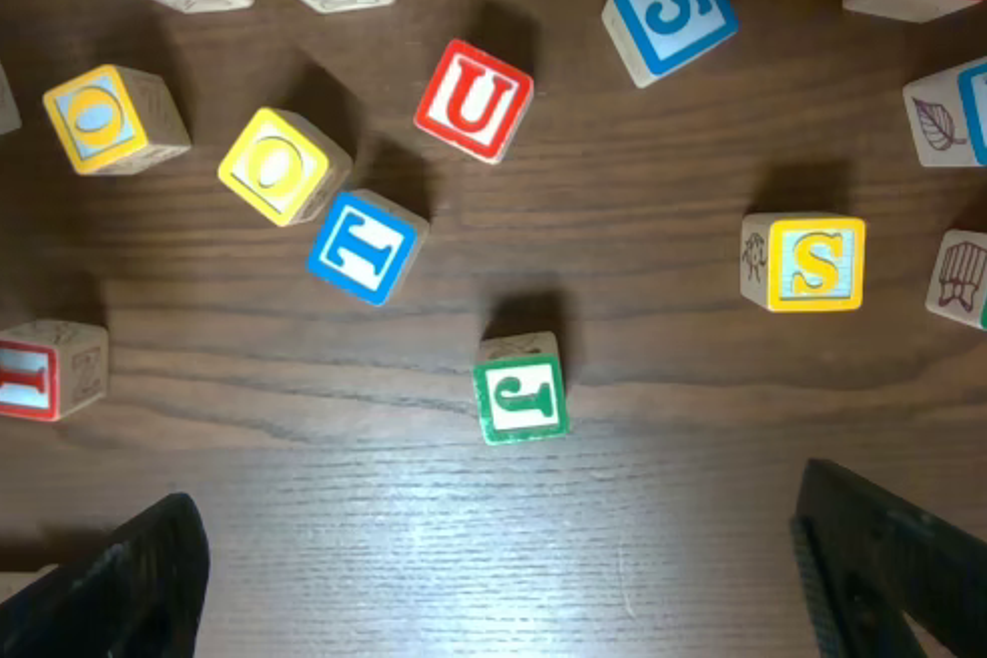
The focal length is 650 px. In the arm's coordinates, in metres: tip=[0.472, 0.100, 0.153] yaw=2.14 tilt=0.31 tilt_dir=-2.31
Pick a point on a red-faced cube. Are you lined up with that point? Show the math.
Red-faced cube: pixel (478, 95)
Going straight down, the gripper lands at: (512, 342)
Error right in the image ≈ -0.012 m
Error up in the image ≈ 0.083 m
Image right, in the arm's axes = (cos(yaw), sin(yaw)) = (cos(2.14), sin(2.14)) = (-0.539, 0.842)
Image up, in the arm's axes = (-sin(yaw), cos(yaw)) = (-0.842, -0.539)
Move = error right · image right + error up · image up = -0.012 · (-0.539, 0.842) + 0.083 · (-0.842, -0.539) = (-0.063, -0.055) m
Goal = tip + move = (0.472, 0.100) + (-0.063, -0.055) = (0.409, 0.045) m
Distance to move = √((-0.063)² + (-0.055)²) = 0.084 m
Lined up (within 0.02 m)? 0.084 ≥ 0.02, so no
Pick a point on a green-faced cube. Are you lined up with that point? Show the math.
Green-faced cube: pixel (518, 384)
Going straight down, the gripper lands at: (512, 342)
Error right in the image ≈ 0.002 m
Error up in the image ≈ -0.013 m
Image right, in the arm's axes = (cos(yaw), sin(yaw)) = (cos(2.14), sin(2.14)) = (-0.539, 0.842)
Image up, in the arm's axes = (-sin(yaw), cos(yaw)) = (-0.842, -0.539)
Move = error right · image right + error up · image up = 0.002 · (-0.539, 0.842) + (-0.013) · (-0.842, -0.539) = (0.010, 0.009) m
Goal = tip + move = (0.472, 0.100) + (0.010, 0.009) = (0.482, 0.109) m
Distance to move = √(0.010² + 0.009²) = 0.013 m
Lined up (within 0.02 m)? 0.013 < 0.02, so yes
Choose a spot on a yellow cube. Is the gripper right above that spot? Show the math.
Yellow cube: pixel (113, 113)
Going straight down, the gripper lands at: (512, 342)
Error right in the image ≈ -0.137 m
Error up in the image ≈ 0.078 m
Image right, in the arm's axes = (cos(yaw), sin(yaw)) = (cos(2.14), sin(2.14)) = (-0.539, 0.842)
Image up, in the arm's axes = (-sin(yaw), cos(yaw)) = (-0.842, -0.539)
Move = error right · image right + error up · image up = -0.137 · (-0.539, 0.842) + 0.078 · (-0.842, -0.539) = (0.008, -0.157) m
Goal = tip + move = (0.472, 0.100) + (0.008, -0.157) = (0.480, -0.057) m
Distance to move = √(0.008² + (-0.157)²) = 0.157 m
Lined up (within 0.02 m)? 0.157 ≥ 0.02, so no
